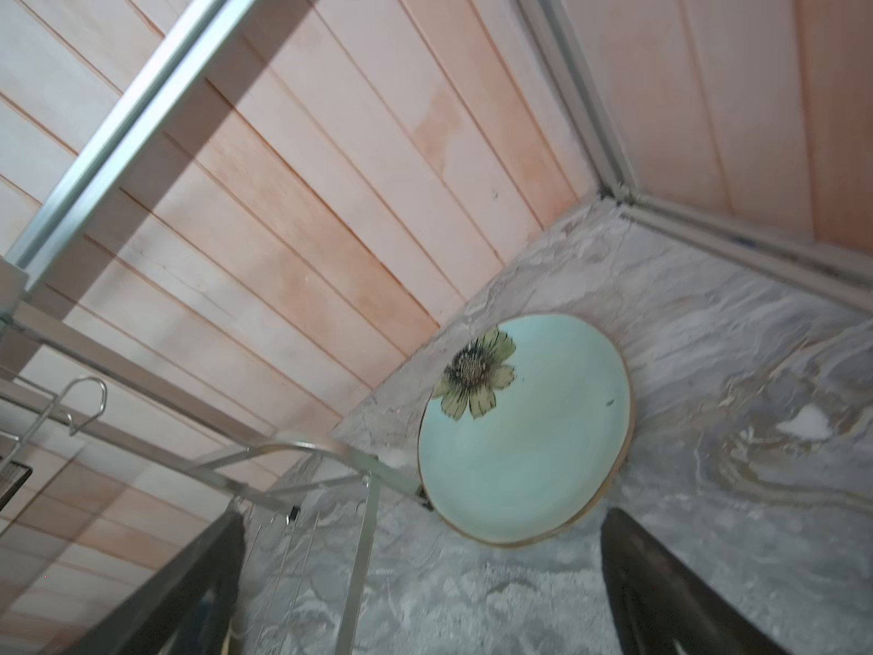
<question>is the mint flower plate at 524,438 left of the jaws</question>
<answer>nope</answer>
<question>How much more forward travel do the fingers need to be level with the mint flower plate at 524,438? (in inches) Reply in plain English.</question>
<answer>The forward distance from the fingertips along the gripper's pointing direction to the mint flower plate at 524,438 is 6.9 inches.</answer>
